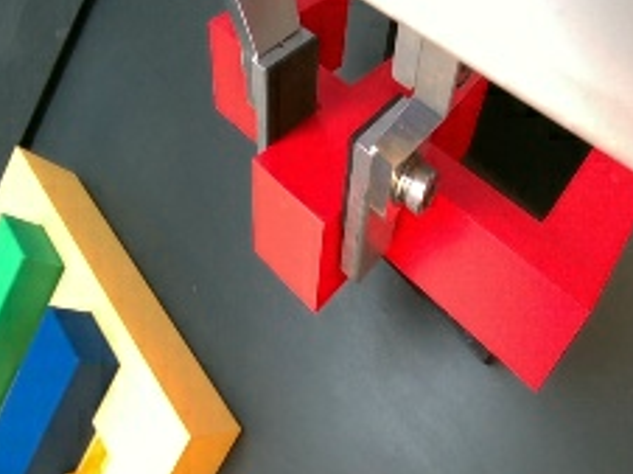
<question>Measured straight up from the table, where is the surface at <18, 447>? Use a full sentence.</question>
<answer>The surface at <18, 447> is 3.2 inches above the table.</answer>
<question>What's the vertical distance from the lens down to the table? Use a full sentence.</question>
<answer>The camera is 9.6 inches above the table.</answer>
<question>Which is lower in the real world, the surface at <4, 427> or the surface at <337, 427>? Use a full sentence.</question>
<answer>Of the surface at <4, 427> and the surface at <337, 427>, the surface at <337, 427> is lower.</answer>
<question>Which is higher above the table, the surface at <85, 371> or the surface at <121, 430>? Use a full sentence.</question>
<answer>Of the surface at <85, 371> and the surface at <121, 430>, the surface at <85, 371> is higher.</answer>
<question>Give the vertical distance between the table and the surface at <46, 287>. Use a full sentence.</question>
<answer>Relative to the table, the height of the surface at <46, 287> is 2.4 inches.</answer>
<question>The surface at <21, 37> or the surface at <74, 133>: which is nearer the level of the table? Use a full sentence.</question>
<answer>Of the surface at <21, 37> and the surface at <74, 133>, the surface at <74, 133> is lower.</answer>
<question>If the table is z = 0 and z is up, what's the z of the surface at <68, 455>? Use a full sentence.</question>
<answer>Relative to the table, the height of the surface at <68, 455> is 2.2 inches.</answer>
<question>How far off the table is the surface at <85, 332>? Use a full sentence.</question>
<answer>The surface at <85, 332> is 2.6 inches above the table.</answer>
